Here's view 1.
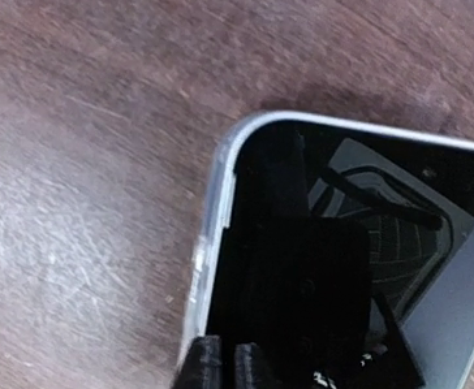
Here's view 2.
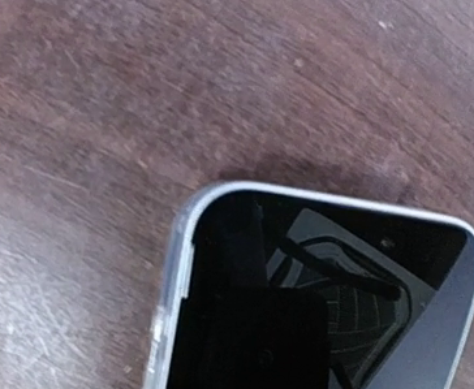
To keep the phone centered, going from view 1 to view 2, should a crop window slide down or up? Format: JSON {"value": "down"}
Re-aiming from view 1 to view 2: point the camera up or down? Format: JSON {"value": "up"}
